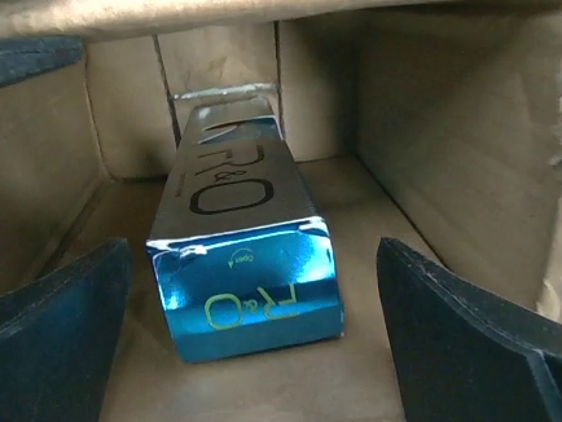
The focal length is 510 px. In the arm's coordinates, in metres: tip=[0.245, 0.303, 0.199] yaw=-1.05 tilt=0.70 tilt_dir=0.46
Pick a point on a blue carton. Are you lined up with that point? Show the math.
Blue carton: at (238, 247)
Where the gripper would land if lowered vertically: (253, 248)
Error right in the picture: about -0.004 m
Error up in the picture: about 0.005 m
Picture right, in the arm's axes = (cos(yaw), sin(yaw)) = (cos(-1.05), sin(-1.05)) = (0.498, -0.867)
Picture up, in the arm's axes = (-sin(yaw), cos(yaw)) = (0.867, 0.498)
Move = error right * picture right + error up * picture up = -0.004 * (0.498, -0.867) + 0.005 * (0.867, 0.498) = (0.002, 0.006) m
Target = tip + move = (0.245, 0.303) + (0.002, 0.006) = (0.247, 0.309) m
Distance to move = sqrt(0.002^2 + 0.006^2) = 0.006 m
Lined up (within 0.02 m)? 0.006 < 0.02, so yes
